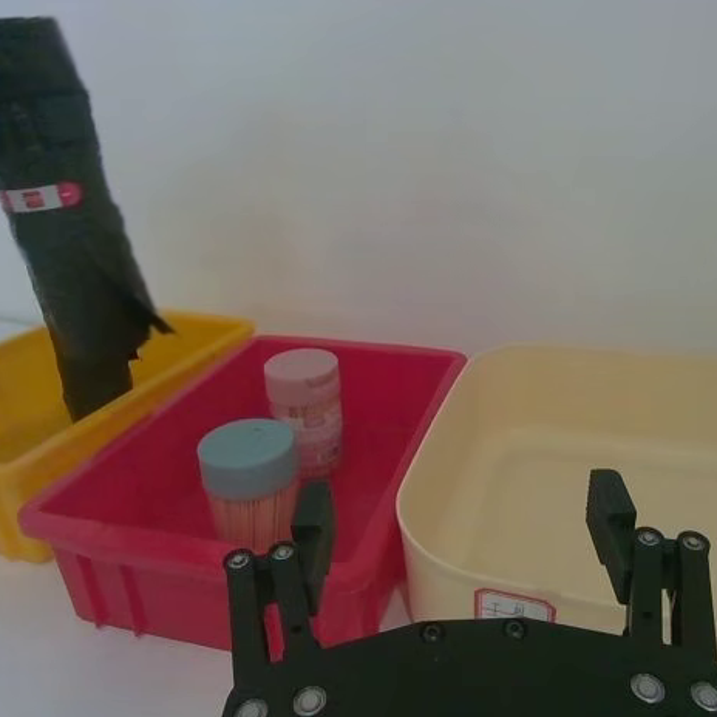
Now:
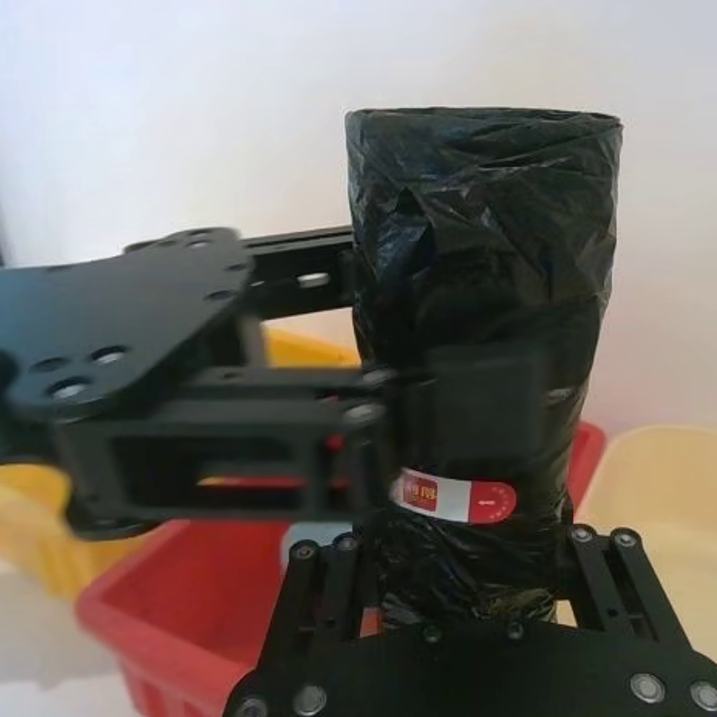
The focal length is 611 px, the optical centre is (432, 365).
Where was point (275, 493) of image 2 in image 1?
moved
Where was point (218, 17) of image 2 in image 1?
[86, 20]
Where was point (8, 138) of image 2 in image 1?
out of view
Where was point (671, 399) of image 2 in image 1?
[522, 330]
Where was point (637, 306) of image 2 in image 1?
[486, 254]
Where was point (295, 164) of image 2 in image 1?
[175, 156]
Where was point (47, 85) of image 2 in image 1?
out of view
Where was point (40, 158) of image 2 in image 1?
out of view
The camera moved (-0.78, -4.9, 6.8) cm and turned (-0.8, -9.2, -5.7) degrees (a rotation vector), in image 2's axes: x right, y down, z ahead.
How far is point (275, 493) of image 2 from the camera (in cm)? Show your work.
Same point in image 1: it moved, so can't triangulate
Depth by eye ~ 9.4 cm
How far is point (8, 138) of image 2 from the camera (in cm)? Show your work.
Same point in image 1: out of view, so can't triangulate
Depth by eye ~ 75.7 cm
